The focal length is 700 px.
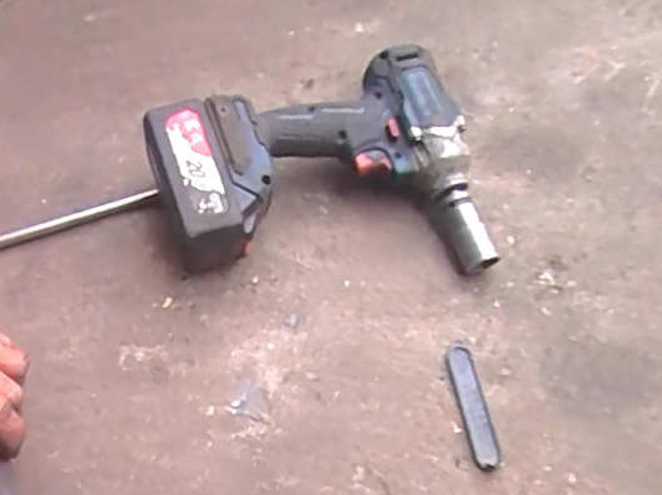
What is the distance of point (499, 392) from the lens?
0.522 metres

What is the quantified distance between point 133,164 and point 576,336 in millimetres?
392

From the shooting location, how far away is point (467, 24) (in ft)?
2.289

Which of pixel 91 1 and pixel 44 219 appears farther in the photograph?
pixel 91 1

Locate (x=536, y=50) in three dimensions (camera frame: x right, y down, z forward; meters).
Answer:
(0.199, -0.190, 0.685)

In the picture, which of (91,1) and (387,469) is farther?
(91,1)

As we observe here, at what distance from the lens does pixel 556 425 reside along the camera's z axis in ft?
1.666

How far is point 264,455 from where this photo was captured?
1.596 ft

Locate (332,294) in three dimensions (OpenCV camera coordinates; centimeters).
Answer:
(0.1, 3.7, 55.8)

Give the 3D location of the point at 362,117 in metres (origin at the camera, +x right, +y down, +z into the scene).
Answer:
(0.026, -0.106, 0.577)

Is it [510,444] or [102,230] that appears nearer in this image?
[510,444]

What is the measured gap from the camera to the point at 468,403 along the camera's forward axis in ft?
1.700

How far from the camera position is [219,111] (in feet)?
1.718

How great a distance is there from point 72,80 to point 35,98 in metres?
0.039

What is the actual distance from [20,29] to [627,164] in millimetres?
581

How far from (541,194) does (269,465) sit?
321 mm

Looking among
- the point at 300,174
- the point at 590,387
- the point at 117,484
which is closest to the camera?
the point at 117,484

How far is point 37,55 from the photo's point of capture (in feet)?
2.170

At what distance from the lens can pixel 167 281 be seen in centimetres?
55.7

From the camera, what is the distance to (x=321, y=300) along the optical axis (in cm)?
55.5

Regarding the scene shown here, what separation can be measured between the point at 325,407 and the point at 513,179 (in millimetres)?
265

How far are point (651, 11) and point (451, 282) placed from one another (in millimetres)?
316

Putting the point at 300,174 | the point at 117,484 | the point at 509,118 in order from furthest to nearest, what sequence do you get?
1. the point at 509,118
2. the point at 300,174
3. the point at 117,484
